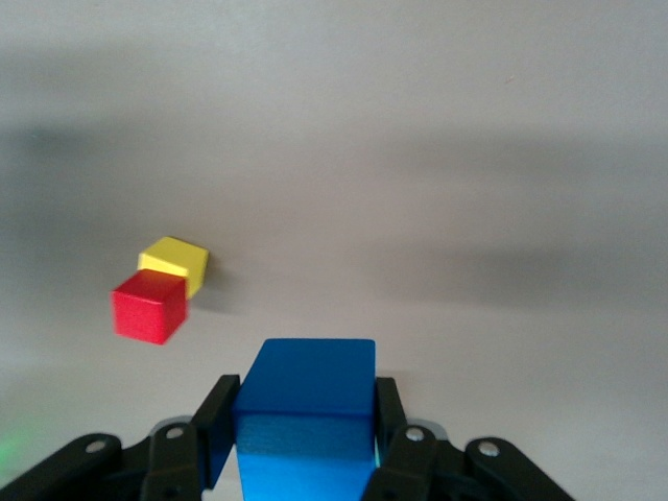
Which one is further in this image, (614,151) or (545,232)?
(545,232)

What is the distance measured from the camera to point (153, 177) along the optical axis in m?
0.412

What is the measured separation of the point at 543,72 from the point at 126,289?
15.86 inches

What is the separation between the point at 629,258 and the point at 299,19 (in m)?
0.369

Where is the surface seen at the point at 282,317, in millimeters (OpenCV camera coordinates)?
(-62, 75, 461)

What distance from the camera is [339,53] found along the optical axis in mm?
341

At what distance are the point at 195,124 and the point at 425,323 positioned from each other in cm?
30.8

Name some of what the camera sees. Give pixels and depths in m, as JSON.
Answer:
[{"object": "blue block", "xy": [305, 388], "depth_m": 0.144}]

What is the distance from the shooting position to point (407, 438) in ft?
0.368

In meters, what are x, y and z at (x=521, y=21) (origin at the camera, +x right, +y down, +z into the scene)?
(0.144, -0.181, 0.313)

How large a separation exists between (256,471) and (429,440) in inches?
2.57

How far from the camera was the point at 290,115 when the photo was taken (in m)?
0.367

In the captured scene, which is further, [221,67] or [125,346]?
[125,346]

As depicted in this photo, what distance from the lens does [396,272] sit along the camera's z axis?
0.417 metres

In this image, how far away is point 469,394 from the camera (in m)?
0.467

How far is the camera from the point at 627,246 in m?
0.372

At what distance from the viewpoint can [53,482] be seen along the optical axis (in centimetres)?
9.5

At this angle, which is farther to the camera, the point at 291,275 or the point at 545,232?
the point at 291,275
